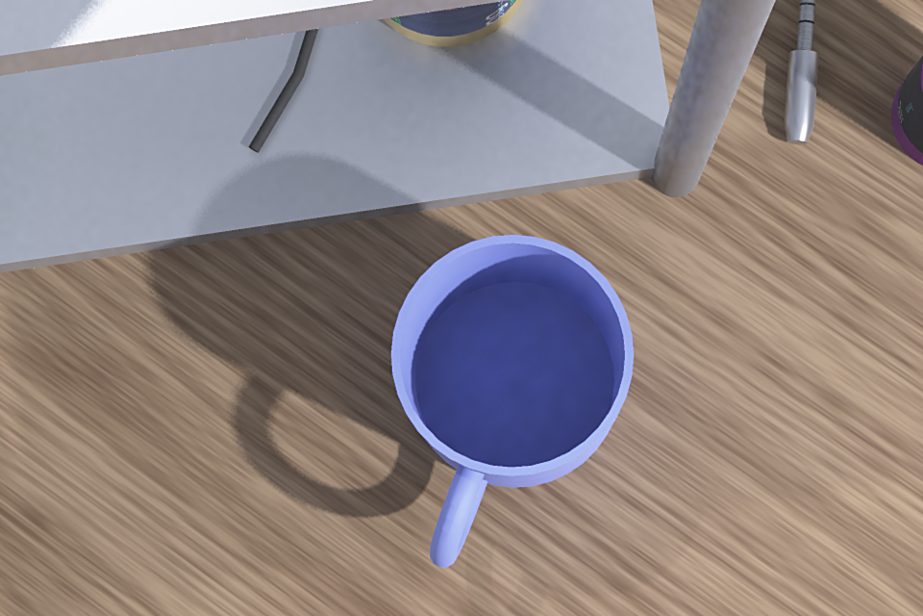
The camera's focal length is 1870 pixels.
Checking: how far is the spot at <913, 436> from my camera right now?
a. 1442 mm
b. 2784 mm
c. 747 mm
c
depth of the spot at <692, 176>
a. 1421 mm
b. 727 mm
b
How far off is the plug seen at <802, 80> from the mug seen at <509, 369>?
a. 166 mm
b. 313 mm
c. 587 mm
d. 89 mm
a
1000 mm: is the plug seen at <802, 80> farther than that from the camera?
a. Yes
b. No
b
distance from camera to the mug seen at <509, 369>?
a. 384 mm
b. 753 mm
b
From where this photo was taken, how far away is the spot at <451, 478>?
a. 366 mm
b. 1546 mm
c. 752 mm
c
